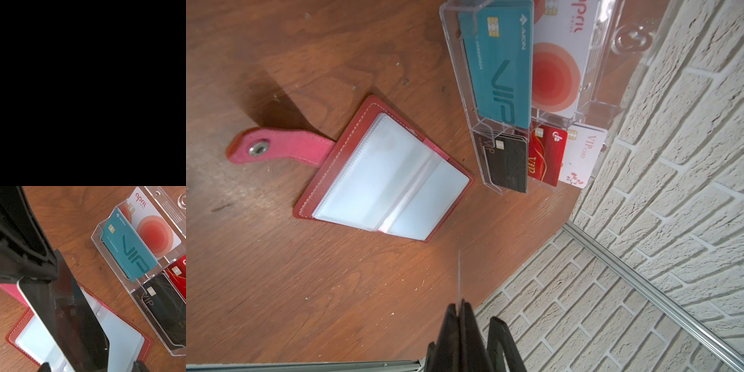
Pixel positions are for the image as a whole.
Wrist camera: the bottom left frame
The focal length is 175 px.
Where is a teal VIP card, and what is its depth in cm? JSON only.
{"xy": [131, 249], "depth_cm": 24.0}
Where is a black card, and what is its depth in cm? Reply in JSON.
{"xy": [174, 313], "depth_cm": 21.9}
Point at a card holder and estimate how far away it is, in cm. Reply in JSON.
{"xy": [125, 335], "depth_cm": 22.7}
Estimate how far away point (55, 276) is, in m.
0.10
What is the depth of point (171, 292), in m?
0.21
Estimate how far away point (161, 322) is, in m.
0.23
